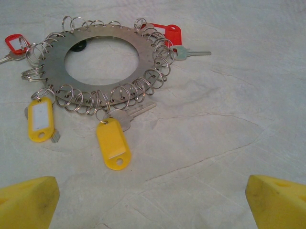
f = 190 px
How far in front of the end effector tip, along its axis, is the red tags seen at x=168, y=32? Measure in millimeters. 209 millimeters
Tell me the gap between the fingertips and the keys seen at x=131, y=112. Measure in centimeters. 9.8 centimeters
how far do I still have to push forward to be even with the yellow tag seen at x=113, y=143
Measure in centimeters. 5.8 centimeters
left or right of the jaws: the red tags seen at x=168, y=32 Right
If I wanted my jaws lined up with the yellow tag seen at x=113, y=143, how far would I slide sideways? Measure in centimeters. 3.0 centimeters to the left
